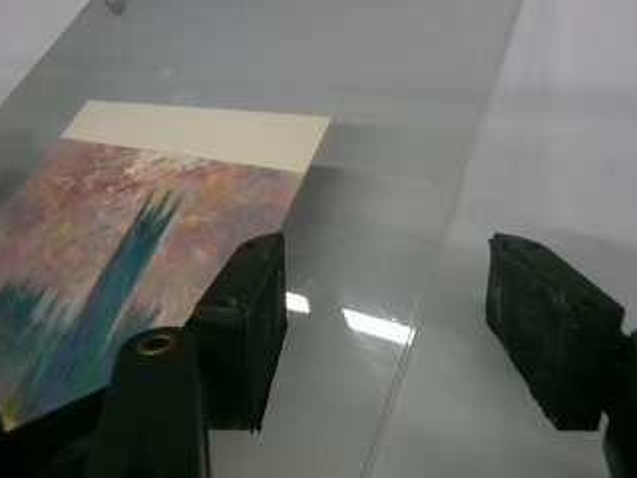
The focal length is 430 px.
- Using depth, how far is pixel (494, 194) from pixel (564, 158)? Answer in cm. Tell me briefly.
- That's roughly 2.3 centimetres.
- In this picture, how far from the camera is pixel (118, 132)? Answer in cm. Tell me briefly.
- 17.8 centimetres from the camera.
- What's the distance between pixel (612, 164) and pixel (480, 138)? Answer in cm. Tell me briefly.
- Roughly 4.0 centimetres in a straight line.
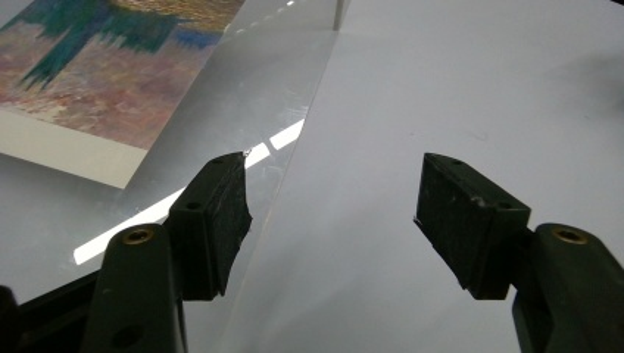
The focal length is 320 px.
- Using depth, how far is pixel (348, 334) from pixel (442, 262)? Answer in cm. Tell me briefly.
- That's roughly 6.0 centimetres.
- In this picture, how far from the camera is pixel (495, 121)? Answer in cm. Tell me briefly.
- 23.5 centimetres from the camera.
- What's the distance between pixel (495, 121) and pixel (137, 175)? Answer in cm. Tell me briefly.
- Roughly 24.3 centimetres in a straight line.
